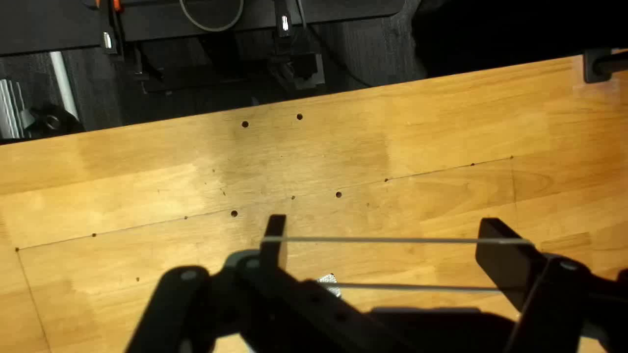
Estimate how far from the lens the surface at (476, 308) is.

0.600 metres.

Under 0.13 metres from the camera, the surface at (397, 330)? Yes or no?

Yes.

Is the surface at (338, 209) nearer to the camera than the surface at (499, 265), or the other way round?

The surface at (499, 265).

Give me the range from the camera to the surface at (585, 110).

0.586 metres.

Depth reading at the surface at (219, 79)?

1.268 metres.

